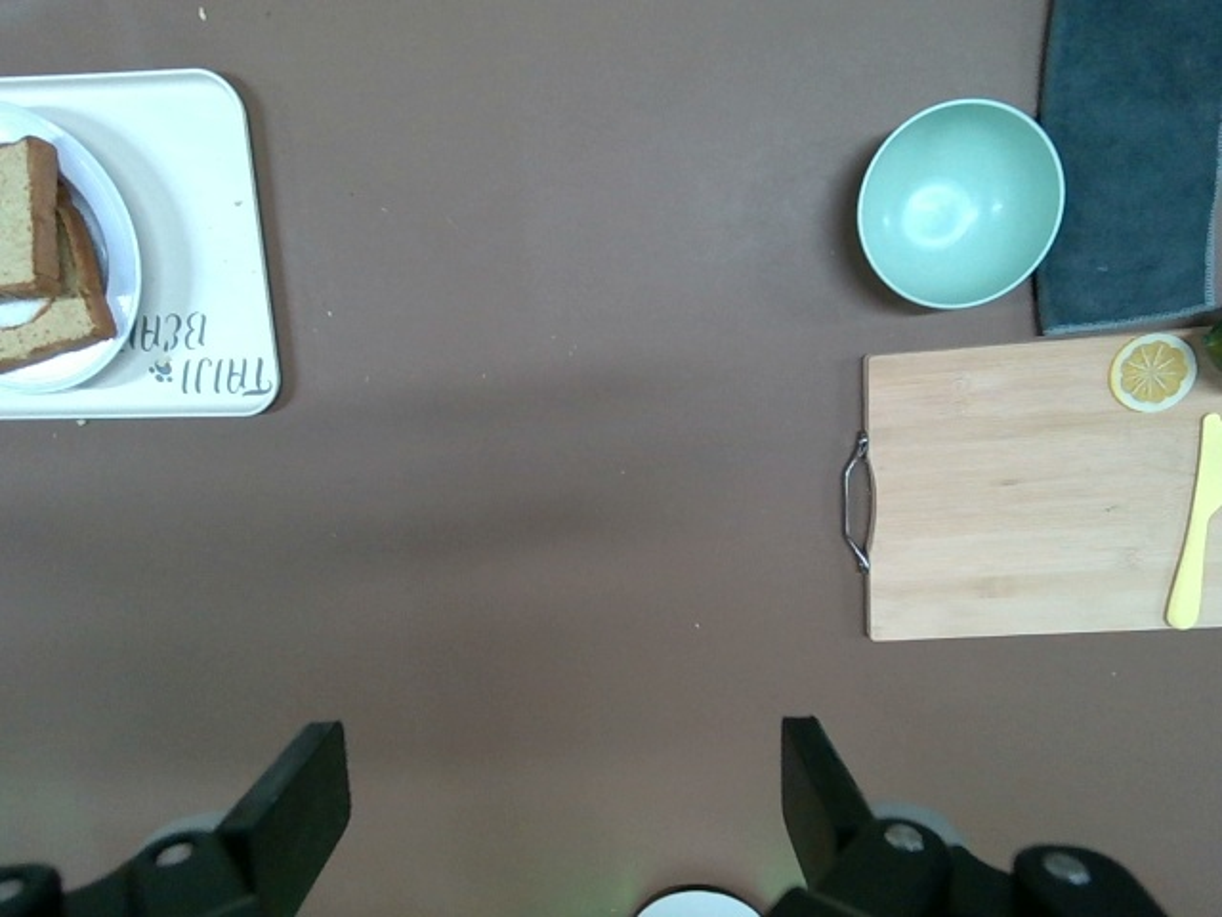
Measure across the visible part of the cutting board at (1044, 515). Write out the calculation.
True span ~ 23.6 cm
Edges: (1038, 341), (1049, 633)
Span in the image = sqrt((1049 - 1038)**2 + (633 - 341)**2) = 292 px
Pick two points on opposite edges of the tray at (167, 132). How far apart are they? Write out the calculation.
True span ~ 27.0 cm
Edges: (140, 71), (140, 417)
Span in the image = 417 - 71 = 346 px
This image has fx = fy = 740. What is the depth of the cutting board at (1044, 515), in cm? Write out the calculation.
Depth = focal length * true span / span in the image = 740 * 23.6 / 292 = 59.8 cm
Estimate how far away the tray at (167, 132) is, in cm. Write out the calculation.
Depth = focal length * true span / span in the image = 740 * 27.0 / 346 = 57.7 cm
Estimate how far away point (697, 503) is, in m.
0.601
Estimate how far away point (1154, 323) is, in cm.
53.8
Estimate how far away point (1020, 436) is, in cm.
55.7
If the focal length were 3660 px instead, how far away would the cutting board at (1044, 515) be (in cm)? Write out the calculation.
Depth = focal length * true span / span in the image = 3660 * 23.6 / 292 = 295.8 cm
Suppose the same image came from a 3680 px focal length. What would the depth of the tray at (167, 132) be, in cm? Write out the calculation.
Depth = focal length * true span / span in the image = 3680 * 27.0 / 346 = 287.2 cm
